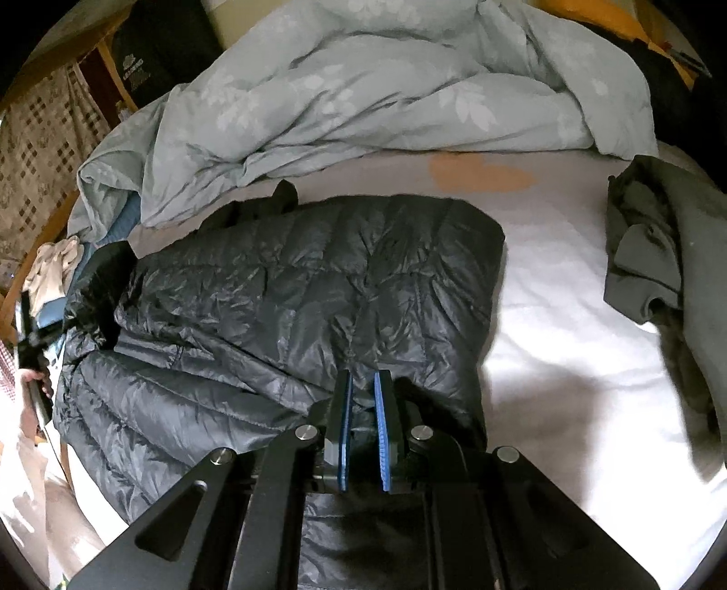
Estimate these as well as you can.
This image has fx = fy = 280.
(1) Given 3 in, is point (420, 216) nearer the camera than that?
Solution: no
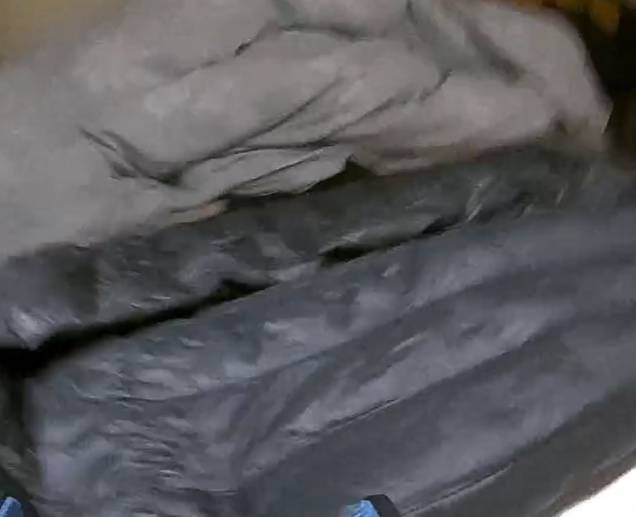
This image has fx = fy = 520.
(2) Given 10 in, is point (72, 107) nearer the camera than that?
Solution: no
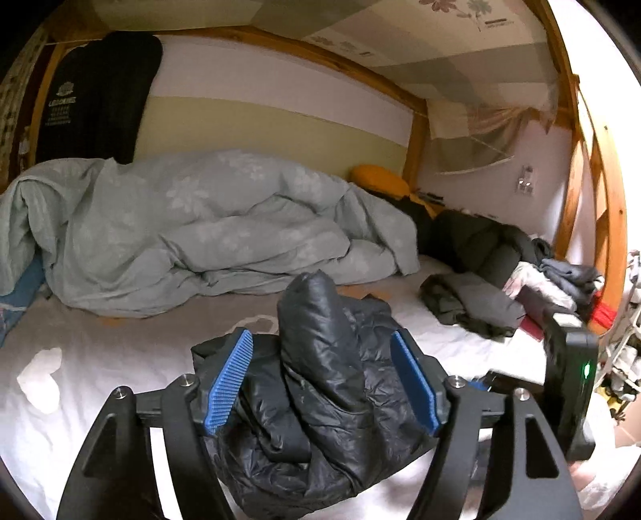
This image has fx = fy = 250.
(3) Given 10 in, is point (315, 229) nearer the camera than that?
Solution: no
